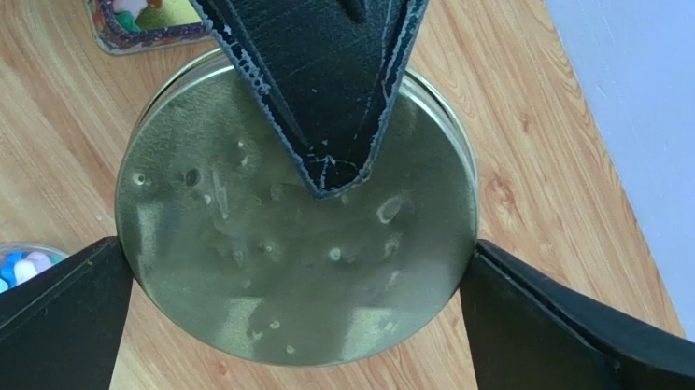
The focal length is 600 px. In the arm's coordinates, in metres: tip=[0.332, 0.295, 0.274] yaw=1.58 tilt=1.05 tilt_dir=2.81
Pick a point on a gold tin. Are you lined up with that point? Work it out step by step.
Gold tin: at (296, 279)
Going straight down, the gripper lands at: (288, 251)
Offset right in the picture ≈ -0.004 m
Offset up in the picture ≈ -0.006 m
Picture right, in the arm's axes = (cos(yaw), sin(yaw)) = (cos(1.58), sin(1.58)) = (-0.009, 1.000)
Picture up, in the arm's axes = (-sin(yaw), cos(yaw)) = (-1.000, -0.009)
Move = offset right · picture right + offset up · picture up = -0.004 · (-0.009, 1.000) + (-0.006) · (-1.000, -0.009) = (0.006, -0.004) m
Goal = tip + move = (0.332, 0.295) + (0.006, -0.004) = (0.338, 0.291) m
Length of the move = √(0.006² + (-0.004)²) = 0.007 m
Lined up (within 0.02 m)? 0.007 < 0.02, so yes
